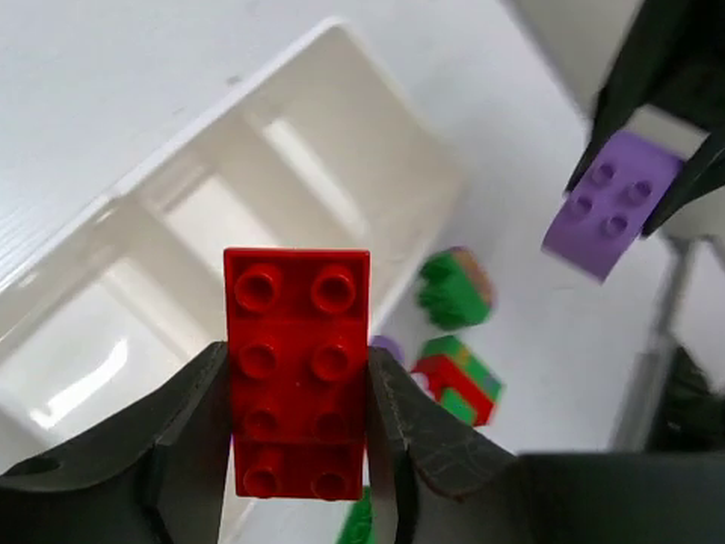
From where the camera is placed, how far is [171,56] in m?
0.400

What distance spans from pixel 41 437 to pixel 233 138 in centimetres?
21.0

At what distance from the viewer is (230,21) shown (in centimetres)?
43.9

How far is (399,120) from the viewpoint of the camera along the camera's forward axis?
403mm

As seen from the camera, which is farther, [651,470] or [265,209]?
[265,209]

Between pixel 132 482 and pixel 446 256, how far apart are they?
42.0 centimetres

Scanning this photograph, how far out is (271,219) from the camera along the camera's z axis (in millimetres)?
398

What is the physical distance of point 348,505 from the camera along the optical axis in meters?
0.393

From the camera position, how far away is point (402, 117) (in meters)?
0.401

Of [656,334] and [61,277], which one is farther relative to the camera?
[656,334]

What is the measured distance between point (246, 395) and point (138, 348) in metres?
0.223

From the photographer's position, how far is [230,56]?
43.2 cm

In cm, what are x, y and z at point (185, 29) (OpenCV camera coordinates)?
(-12.5, -17.1, 41.3)

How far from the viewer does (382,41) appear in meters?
0.542

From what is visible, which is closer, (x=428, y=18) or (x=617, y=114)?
(x=617, y=114)

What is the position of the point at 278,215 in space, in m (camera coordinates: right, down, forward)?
(-0.056, -0.037, 0.391)

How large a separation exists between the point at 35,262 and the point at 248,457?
146 millimetres
